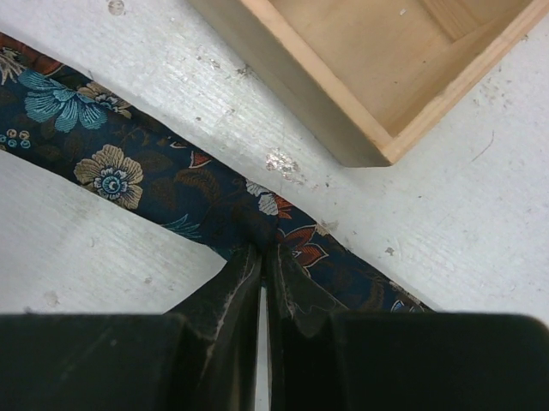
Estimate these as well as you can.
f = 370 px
(1) Are the camera and the spot at (278,178) separated by more than 0.39 m? Answer yes or no.
Solution: no
(2) How far is the spot at (171,279) from me, looking through this camera?
Solution: about 0.171 m
(3) What is the distance between the camera and the spot at (317,71)?
Solution: about 0.117 m
(4) What depth would a depth sensor at the camera report for the spot at (95,231)?
Solution: about 0.165 m
(5) Can you measure the spot at (278,178) to the spot at (95,231)?
Solution: about 0.086 m
(6) Let me check the distance from the spot at (288,294) to the spot at (171,279).
Solution: about 0.096 m
(7) Compared with the spot at (475,272), is the spot at (3,176) farther from the camera? Answer yes or no.
Solution: no
